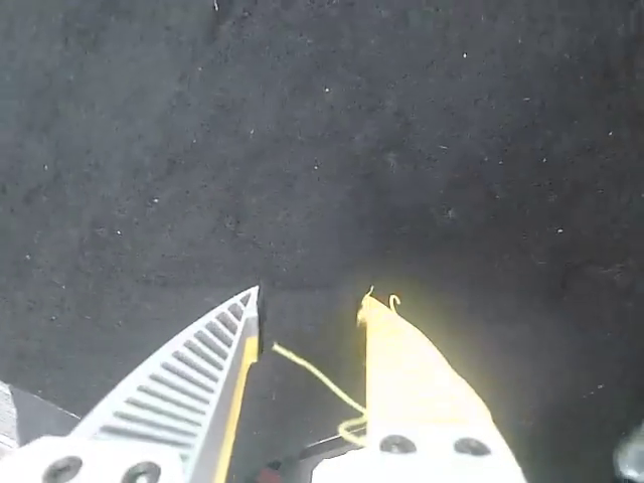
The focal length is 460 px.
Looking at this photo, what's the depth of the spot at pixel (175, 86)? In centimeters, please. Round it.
About 16 centimeters.
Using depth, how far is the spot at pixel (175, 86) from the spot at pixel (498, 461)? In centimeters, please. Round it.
About 15 centimeters.
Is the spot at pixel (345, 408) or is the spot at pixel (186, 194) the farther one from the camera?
The spot at pixel (345, 408).
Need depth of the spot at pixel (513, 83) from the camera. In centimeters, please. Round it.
About 16 centimeters.
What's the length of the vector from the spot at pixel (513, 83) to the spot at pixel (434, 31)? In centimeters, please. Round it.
About 3 centimeters.
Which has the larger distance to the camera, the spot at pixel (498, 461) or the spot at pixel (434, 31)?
The spot at pixel (434, 31).
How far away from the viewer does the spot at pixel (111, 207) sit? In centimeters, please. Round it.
About 18 centimeters.
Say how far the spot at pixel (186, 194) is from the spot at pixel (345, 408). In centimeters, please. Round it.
About 12 centimeters.
